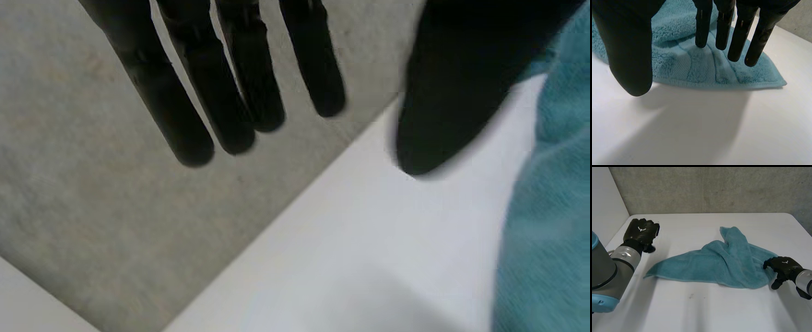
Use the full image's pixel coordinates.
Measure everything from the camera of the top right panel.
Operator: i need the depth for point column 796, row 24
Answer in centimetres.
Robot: 54.0 centimetres
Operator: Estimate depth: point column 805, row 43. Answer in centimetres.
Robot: 50.8 centimetres
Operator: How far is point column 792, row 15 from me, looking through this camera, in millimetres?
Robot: 533 millimetres
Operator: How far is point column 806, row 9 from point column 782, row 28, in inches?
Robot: 3.6 inches
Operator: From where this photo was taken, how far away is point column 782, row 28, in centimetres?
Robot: 56.9 centimetres
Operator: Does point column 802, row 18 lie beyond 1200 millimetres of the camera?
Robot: no
